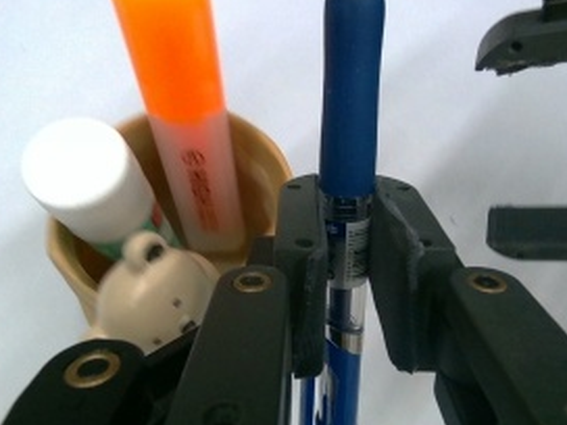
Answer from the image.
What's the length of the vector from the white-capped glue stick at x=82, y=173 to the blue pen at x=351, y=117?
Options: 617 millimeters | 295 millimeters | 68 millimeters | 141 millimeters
68 millimeters
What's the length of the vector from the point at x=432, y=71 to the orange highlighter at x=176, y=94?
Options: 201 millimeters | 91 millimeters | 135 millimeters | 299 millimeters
201 millimeters
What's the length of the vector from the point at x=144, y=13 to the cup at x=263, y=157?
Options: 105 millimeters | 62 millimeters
62 millimeters
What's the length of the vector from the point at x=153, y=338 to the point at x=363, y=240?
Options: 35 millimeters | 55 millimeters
55 millimeters
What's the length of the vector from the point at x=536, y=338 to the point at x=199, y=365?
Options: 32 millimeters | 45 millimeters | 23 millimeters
45 millimeters
